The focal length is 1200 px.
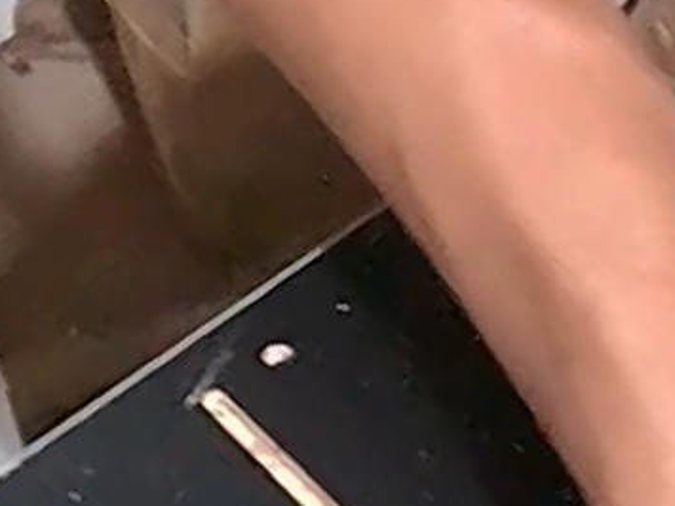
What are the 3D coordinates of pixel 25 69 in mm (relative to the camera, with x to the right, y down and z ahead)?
(-326, -193, 1295)

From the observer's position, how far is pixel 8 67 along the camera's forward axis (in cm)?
129.8

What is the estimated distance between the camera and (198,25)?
3.030 ft

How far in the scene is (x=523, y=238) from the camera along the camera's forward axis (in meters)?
0.17

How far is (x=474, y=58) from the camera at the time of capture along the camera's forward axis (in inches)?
6.77

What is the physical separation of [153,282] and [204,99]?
30.9 centimetres

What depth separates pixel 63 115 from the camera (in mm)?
1278

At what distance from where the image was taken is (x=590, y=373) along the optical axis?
0.544 ft

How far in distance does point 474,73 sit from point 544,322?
0.04 meters

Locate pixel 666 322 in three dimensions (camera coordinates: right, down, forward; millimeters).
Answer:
(45, 10, 163)

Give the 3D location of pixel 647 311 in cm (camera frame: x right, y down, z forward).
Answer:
(4.3, 0.8, 16.3)

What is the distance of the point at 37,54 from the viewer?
129.5 cm

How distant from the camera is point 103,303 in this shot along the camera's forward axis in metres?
1.21

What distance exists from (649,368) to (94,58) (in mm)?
1183

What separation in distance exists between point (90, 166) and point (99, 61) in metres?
0.12

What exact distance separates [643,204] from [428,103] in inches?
1.35

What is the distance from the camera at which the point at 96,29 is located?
1293 mm
